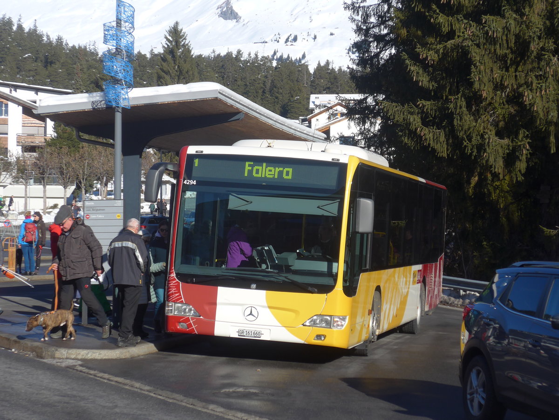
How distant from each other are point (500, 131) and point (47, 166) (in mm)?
52760

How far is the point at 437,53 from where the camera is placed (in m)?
18.5

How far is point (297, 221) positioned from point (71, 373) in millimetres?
3348

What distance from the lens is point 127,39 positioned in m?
15.6

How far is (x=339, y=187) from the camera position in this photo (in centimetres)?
899

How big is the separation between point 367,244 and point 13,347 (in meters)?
5.13

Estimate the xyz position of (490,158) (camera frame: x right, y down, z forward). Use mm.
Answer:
(5625, -1358, 18125)

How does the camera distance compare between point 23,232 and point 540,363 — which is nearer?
point 540,363

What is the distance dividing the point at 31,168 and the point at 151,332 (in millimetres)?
58188

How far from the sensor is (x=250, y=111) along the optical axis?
1398cm

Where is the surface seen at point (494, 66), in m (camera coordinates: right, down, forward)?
(5.72, -3.81, 18.06)

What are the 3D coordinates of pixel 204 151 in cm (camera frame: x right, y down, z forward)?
(-104, -80, 941)

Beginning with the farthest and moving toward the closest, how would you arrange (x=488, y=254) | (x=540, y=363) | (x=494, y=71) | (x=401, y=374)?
(x=488, y=254)
(x=494, y=71)
(x=401, y=374)
(x=540, y=363)

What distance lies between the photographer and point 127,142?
15602 mm

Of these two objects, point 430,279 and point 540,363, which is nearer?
point 540,363

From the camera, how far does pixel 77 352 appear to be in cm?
889

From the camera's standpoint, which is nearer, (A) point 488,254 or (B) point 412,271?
(B) point 412,271

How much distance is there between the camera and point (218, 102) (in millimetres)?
13281

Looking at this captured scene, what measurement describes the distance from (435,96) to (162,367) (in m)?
14.0

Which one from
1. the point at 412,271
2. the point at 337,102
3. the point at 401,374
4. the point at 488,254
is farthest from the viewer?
the point at 337,102

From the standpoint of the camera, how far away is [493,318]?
6.27 metres

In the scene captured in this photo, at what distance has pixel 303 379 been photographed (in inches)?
326

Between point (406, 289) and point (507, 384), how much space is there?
20.9ft
